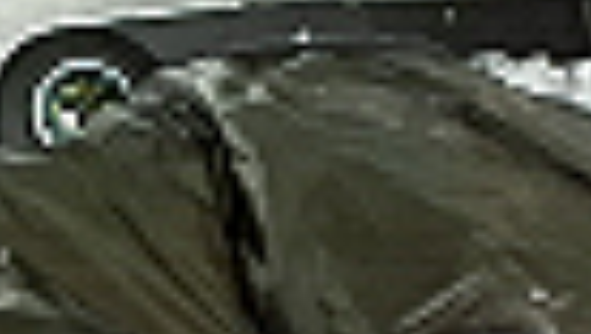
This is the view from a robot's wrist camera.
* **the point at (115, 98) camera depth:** 0.45m
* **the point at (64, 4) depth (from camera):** 0.72m
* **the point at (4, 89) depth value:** 0.45m
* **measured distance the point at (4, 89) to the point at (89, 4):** 0.30m
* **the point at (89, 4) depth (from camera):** 0.72m
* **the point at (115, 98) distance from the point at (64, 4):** 0.31m
